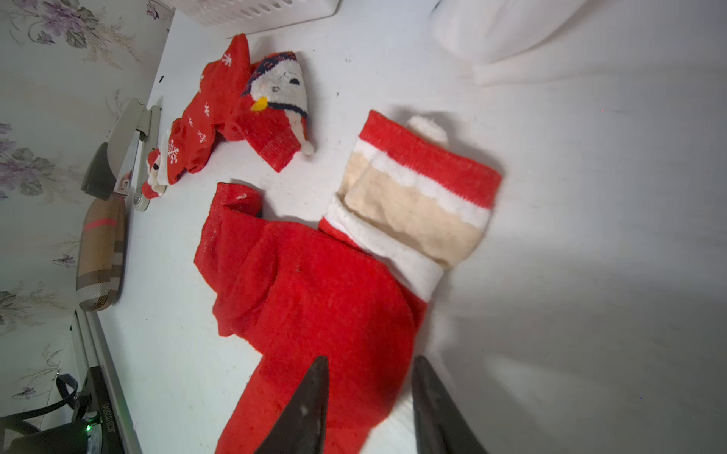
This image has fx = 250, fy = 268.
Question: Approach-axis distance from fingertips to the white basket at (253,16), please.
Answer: around 204 mm

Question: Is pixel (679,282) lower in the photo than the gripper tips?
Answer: no

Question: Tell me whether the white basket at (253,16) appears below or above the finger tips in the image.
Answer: above

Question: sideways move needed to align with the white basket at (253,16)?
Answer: left: 98 mm

